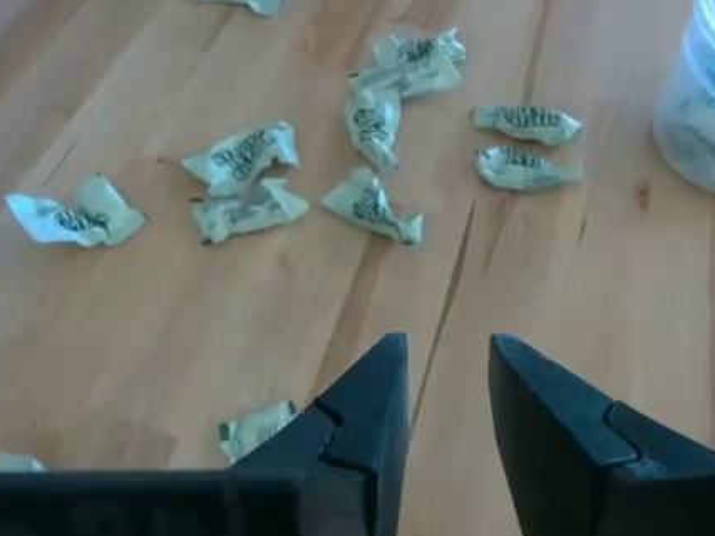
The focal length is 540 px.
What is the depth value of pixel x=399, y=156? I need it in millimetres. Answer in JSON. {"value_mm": 285}
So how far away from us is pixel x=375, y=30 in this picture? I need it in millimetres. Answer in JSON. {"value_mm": 331}
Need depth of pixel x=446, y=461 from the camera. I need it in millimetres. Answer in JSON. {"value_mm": 213}
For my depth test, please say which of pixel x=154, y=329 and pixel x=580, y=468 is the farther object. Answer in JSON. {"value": "pixel x=154, y=329"}
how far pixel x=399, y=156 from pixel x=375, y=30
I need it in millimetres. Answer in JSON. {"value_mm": 98}
